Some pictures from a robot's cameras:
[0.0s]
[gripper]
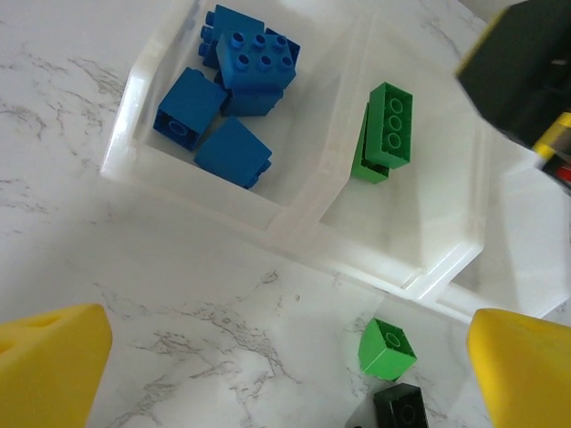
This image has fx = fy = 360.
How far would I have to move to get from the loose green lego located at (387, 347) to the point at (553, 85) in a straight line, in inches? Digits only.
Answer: 8
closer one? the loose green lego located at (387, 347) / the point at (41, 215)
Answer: point at (41, 215)
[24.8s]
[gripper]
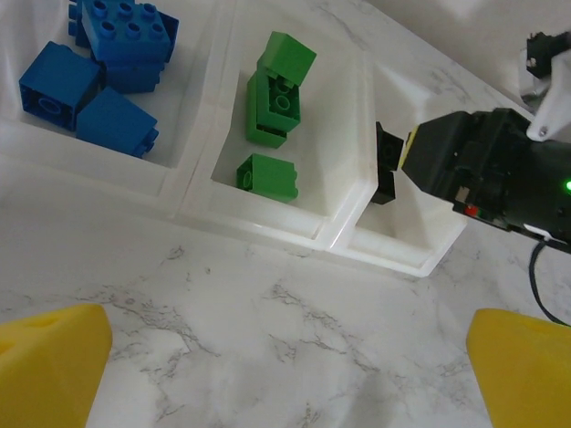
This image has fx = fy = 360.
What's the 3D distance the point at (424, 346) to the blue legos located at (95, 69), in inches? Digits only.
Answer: 14
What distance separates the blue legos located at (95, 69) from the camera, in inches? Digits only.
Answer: 9
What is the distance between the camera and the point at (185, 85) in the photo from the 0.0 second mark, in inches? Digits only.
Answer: 9
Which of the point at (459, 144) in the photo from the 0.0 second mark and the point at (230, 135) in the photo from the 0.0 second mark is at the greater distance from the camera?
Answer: point at (459, 144) in the photo from the 0.0 second mark
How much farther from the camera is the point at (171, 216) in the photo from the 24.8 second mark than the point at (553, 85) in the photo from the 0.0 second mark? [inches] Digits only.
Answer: 5
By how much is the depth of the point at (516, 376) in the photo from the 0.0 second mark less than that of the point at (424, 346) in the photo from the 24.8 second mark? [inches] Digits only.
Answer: 11
